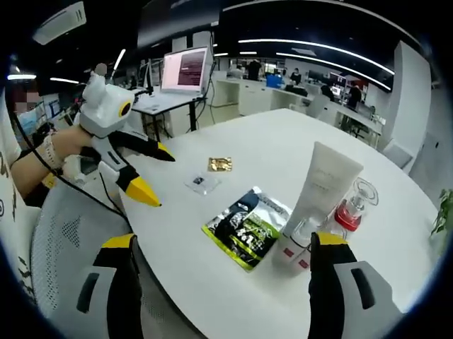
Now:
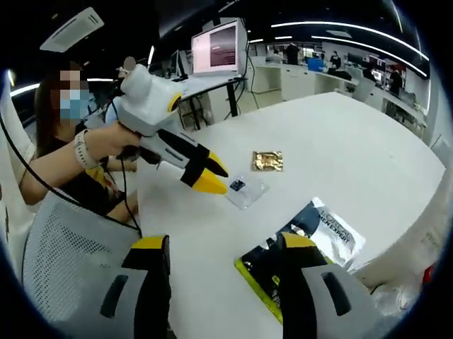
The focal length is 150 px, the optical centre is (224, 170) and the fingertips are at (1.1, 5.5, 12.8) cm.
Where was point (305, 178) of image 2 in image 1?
[248, 175]
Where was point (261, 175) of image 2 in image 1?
[215, 174]
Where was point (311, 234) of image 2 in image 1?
[252, 209]
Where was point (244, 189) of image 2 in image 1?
[204, 183]
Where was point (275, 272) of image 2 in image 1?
[232, 233]
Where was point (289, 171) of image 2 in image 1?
[238, 171]
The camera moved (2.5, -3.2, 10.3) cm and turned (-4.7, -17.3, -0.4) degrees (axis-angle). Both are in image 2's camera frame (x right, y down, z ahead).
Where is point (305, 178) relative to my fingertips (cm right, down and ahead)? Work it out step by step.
Match in image 1: (248, 175)
Lens distortion: too large to triangulate
Depth by eye ~ 24.6 cm
Right of the camera ~ 14.9 cm
Down from the camera ~ 1.5 cm
Offset = (right, down, depth) - fingertips = (14.9, 1.5, 24.6) - (1.1, 5.5, 12.8) = (13.8, -4.0, 11.8) cm
Would closing now pinch that exact spot? no
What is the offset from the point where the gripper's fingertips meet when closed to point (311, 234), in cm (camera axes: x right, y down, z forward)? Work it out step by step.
Match in image 1: (252, 209)
Lens distortion: too large to triangulate
Depth by eye ~ 16.5 cm
Right of the camera ~ 11.8 cm
Down from the camera ~ 8.8 cm
Offset = (right, down, depth) - fingertips = (11.8, 8.8, 16.5) - (1.1, 5.5, 12.8) = (10.7, 3.3, 3.7) cm
Would closing now pinch that exact spot? no
